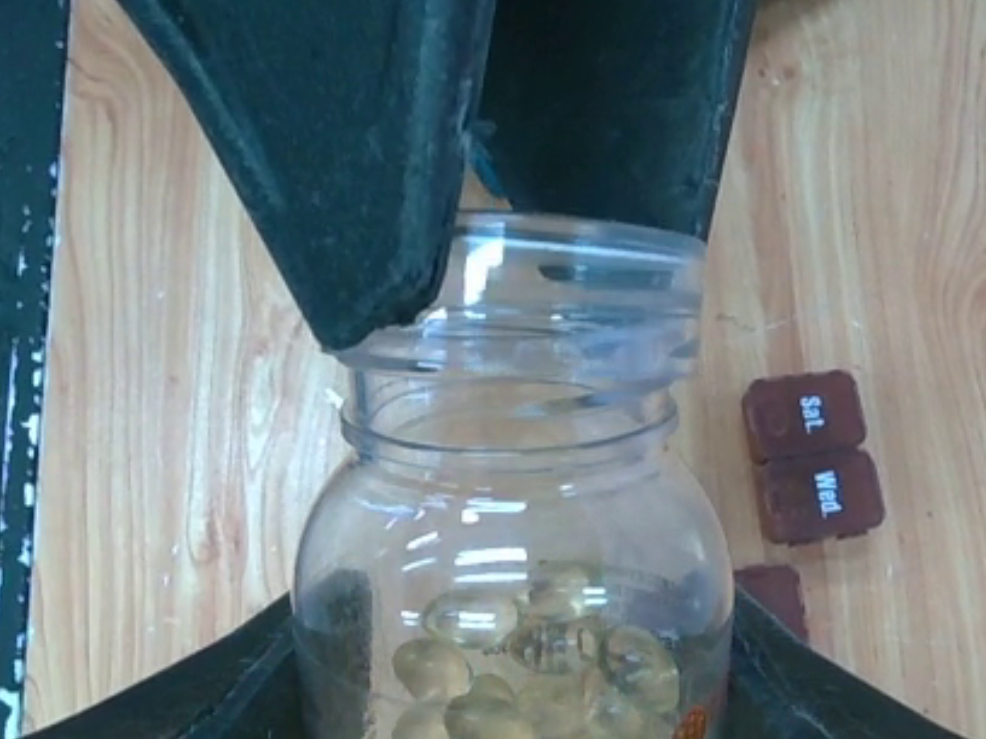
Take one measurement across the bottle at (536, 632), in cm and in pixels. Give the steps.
True span: about 4.7 cm
Edge pixels: (296, 632), (728, 632)
Apparent span = 728 - 296 = 432 px
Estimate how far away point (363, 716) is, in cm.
9.6
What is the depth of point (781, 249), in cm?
36.2
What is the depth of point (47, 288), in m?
0.33
